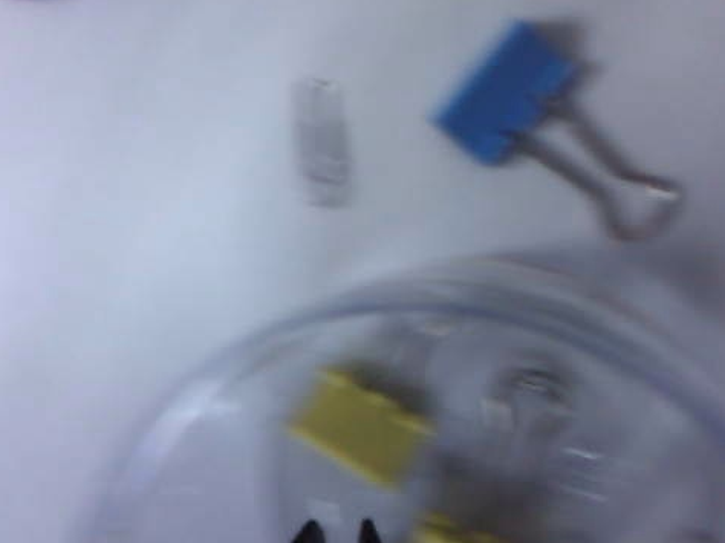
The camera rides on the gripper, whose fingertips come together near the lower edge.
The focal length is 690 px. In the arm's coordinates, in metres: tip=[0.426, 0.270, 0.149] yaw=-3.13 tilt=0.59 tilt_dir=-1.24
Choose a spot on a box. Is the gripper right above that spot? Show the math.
Box: at (447, 447)
Going straight down, the gripper lands at: (421, 439)
Error right in the picture ≈ 0.005 m
Error up in the picture ≈ -0.002 m
Picture right, in the arm's axes = (cos(yaw), sin(yaw)) = (cos(-3.13), sin(-3.13)) = (-1.000, -0.012)
Picture up, in the arm's axes = (-sin(yaw), cos(yaw)) = (0.012, -1.000)
Move = error right × picture right + error up × picture up = 0.005 × (-1.000, -0.012) + (-0.002) × (0.012, -1.000) = (-0.005, 0.002) m
New position = tip + move = (0.426, 0.270) + (-0.005, 0.002) = (0.421, 0.272) m
Length of the move = √((-0.005)² + 0.002²) = 0.005 m
Lined up (within 0.02 m)? 0.005 < 0.02, so yes
